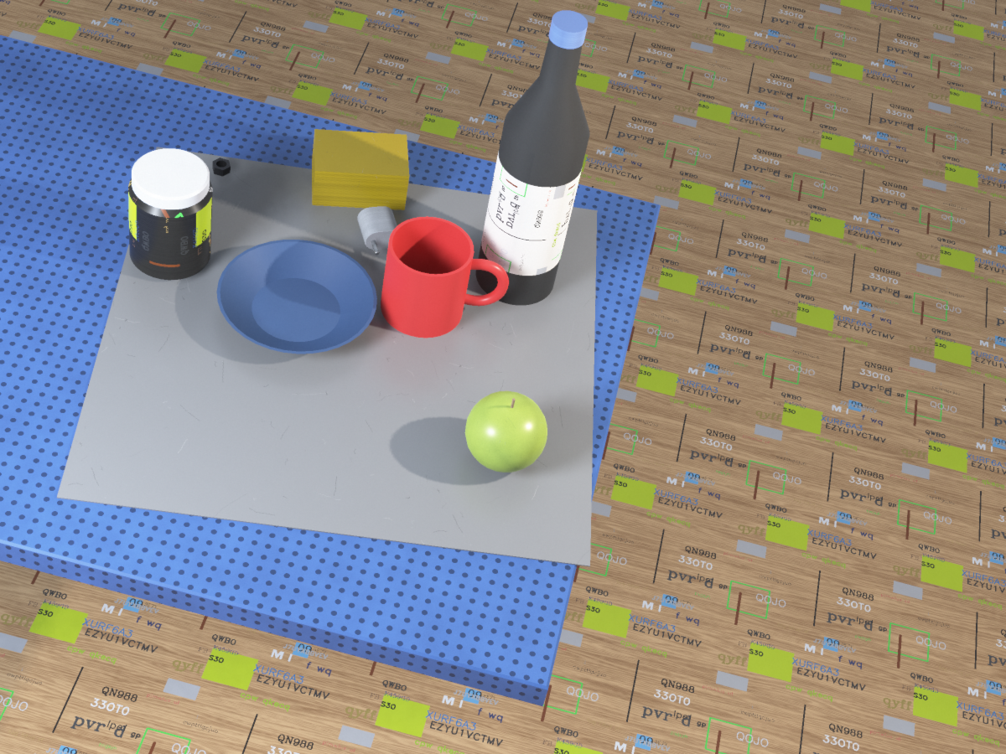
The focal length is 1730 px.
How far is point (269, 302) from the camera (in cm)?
158.0
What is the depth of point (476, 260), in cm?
156.1
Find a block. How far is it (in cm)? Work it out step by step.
Location: (360, 169)
Opposite edges: (312, 167), (408, 172)
Apparent span = sqrt((408 - 312)^2 + (172 - 167)^2) = 96 px
Physical span: about 9.2 cm
Depth = focal length * physical span / apparent span = 1730 * 9.2 / 96 = 165.8 cm
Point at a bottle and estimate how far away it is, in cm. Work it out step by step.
Location: (537, 172)
Opposite edges: (499, 149), (582, 166)
Apparent span = sqrt((582 - 499)^2 + (166 - 149)^2) = 85 px
Physical span: about 7.4 cm
Depth = focal length * physical span / apparent span = 1730 * 7.4 / 85 = 150.6 cm
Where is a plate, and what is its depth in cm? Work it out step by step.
Location: (297, 296)
Opposite edges: (217, 296), (375, 296)
Apparent span = 375 - 217 = 158 px
Physical span: about 14.3 cm
Depth = focal length * physical span / apparent span = 1730 * 14.3 / 158 = 156.6 cm
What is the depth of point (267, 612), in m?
1.365
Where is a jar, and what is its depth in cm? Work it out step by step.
Location: (170, 214)
Opposite edges: (170, 148), (170, 279)
Apparent span = 279 - 148 = 131 px
Physical span: about 11.8 cm
Depth = focal length * physical span / apparent span = 1730 * 11.8 / 131 = 155.8 cm
